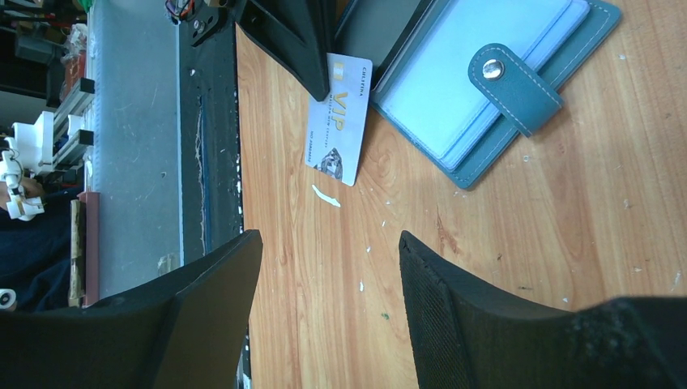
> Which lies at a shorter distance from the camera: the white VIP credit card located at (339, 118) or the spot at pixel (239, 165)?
white VIP credit card located at (339, 118)
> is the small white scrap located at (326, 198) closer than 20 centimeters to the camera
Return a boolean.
false
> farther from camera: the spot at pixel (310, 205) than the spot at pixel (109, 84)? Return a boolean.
false
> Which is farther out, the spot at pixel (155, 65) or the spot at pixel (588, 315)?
spot at pixel (155, 65)
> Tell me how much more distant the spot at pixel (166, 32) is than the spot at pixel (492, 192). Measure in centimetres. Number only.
29
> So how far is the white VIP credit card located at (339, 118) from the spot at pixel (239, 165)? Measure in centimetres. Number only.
14
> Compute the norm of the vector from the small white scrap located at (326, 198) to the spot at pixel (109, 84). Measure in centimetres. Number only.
60
